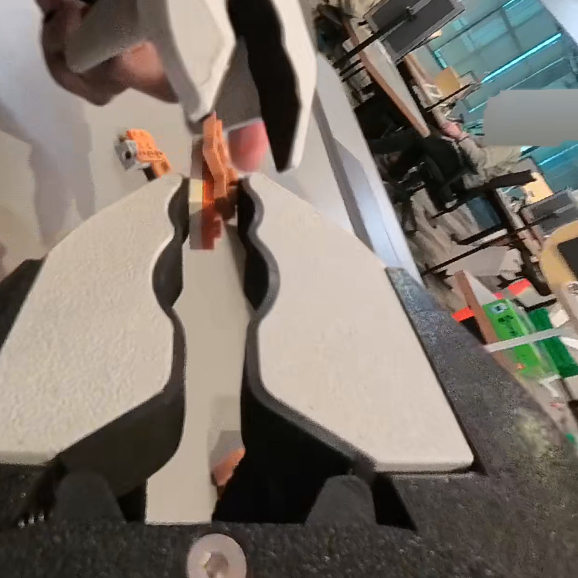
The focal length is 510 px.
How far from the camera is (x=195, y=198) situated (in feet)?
0.388

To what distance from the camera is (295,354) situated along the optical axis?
81 mm

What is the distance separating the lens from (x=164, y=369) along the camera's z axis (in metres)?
0.076

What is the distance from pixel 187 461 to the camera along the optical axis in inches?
9.67

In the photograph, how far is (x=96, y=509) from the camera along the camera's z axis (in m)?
0.059

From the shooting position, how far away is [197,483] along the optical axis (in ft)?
0.805

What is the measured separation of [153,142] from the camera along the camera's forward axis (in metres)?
0.304

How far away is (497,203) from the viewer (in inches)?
173.71
